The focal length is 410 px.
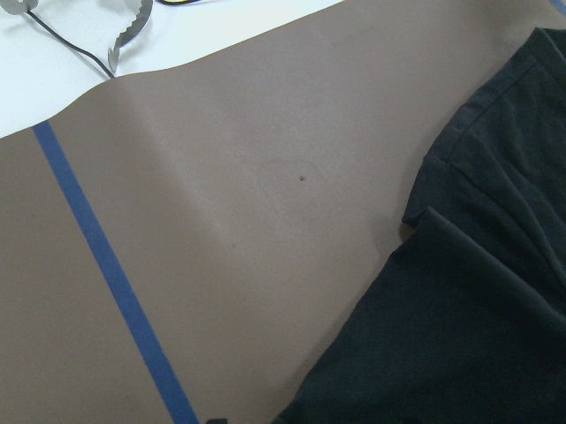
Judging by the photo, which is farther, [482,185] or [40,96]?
[40,96]

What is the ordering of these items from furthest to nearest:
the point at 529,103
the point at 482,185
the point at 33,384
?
the point at 529,103
the point at 482,185
the point at 33,384

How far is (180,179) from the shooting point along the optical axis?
24.5cm

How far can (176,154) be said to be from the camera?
252 mm

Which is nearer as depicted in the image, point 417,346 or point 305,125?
point 417,346

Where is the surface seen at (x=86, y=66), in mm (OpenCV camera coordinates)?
(-196, -147, 408)

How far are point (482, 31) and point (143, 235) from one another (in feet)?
0.97

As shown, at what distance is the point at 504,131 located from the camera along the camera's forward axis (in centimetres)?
27.7

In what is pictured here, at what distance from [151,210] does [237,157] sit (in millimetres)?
61

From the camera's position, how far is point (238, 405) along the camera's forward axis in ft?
0.64

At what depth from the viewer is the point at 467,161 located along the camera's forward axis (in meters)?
0.26

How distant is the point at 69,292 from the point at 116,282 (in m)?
0.02

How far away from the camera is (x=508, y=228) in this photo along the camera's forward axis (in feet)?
0.80

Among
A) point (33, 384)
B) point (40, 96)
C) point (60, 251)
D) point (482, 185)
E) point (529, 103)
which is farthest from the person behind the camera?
point (40, 96)

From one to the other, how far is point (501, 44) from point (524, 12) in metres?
0.05

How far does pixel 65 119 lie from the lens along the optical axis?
255 mm

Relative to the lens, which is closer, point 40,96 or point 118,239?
point 118,239

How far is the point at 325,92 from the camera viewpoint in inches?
11.09

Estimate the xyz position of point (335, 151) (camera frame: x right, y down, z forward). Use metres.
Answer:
(0.033, -0.040, 0.263)

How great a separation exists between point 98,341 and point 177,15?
373mm

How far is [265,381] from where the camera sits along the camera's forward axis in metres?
0.20

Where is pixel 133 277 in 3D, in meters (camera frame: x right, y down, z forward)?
(-0.080, 0.034, 0.218)

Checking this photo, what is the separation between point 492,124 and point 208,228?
20.1cm
